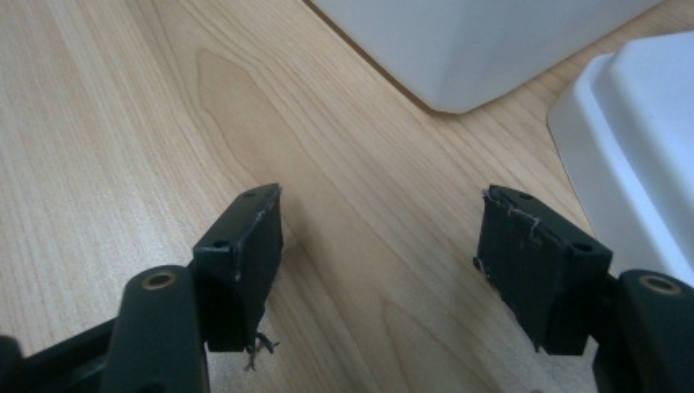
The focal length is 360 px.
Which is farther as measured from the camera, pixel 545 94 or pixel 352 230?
pixel 545 94

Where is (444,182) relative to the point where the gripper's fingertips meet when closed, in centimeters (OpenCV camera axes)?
(2.4, -1.1, 0.6)

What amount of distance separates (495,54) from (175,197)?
0.11 meters

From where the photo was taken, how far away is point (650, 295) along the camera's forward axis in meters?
0.06

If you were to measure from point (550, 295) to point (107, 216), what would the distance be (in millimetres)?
125

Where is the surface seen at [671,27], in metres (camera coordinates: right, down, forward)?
(0.145, -0.076, 0.159)

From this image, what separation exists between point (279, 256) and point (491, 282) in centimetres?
6.1

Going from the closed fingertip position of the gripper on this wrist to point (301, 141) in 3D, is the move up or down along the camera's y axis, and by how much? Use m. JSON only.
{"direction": "up", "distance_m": 0.026}

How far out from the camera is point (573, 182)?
117 mm

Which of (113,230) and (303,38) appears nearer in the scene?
(113,230)

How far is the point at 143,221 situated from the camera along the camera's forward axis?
4.42 inches

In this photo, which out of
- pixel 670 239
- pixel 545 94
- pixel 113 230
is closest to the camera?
pixel 670 239

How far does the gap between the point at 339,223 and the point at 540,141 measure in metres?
0.08

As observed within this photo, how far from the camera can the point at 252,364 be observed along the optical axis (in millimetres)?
92

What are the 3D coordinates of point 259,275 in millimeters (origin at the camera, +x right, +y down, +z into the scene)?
(-18, 17, 76)

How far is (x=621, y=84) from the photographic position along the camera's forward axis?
4.09 inches

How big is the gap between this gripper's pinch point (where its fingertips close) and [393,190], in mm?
12

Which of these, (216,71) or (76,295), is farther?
(216,71)

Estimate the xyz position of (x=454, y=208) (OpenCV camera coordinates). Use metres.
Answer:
(0.034, 0.004, 0.114)

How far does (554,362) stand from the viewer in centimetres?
9.1

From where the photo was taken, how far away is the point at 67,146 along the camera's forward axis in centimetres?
12.7

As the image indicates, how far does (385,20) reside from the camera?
0.12 metres

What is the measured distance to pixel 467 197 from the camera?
11.6 centimetres

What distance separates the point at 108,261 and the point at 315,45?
0.11 metres

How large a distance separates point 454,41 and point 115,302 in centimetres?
12.1

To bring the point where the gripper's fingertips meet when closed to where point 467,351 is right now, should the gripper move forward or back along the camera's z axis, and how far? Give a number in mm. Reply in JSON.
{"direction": "back", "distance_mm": 19}

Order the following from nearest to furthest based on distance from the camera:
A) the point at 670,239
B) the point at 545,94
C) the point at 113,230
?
the point at 670,239, the point at 113,230, the point at 545,94
